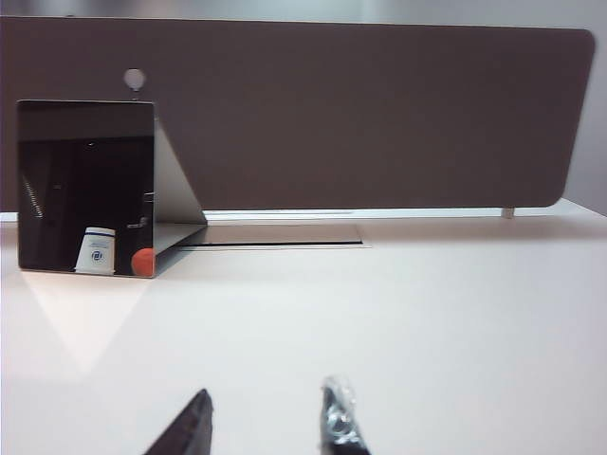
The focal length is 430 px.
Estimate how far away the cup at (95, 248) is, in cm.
59.8
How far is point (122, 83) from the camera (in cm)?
71.8
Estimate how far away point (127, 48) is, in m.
0.699
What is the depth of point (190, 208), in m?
0.739
